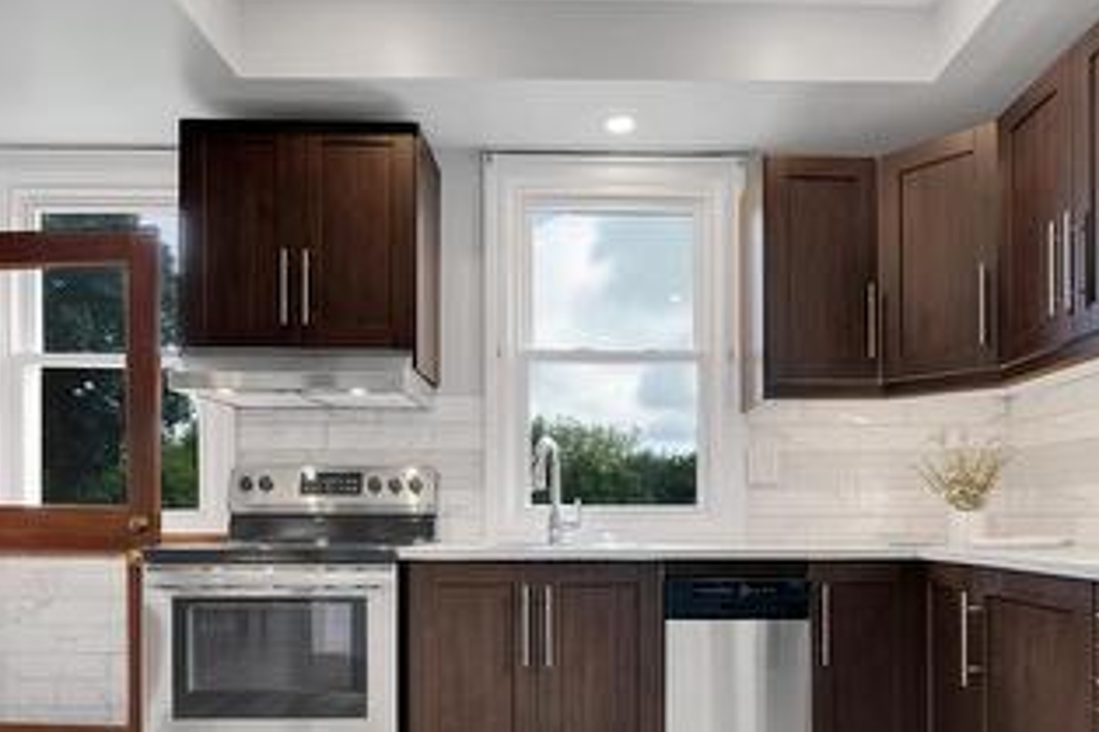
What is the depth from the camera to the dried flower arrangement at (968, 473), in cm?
382.4
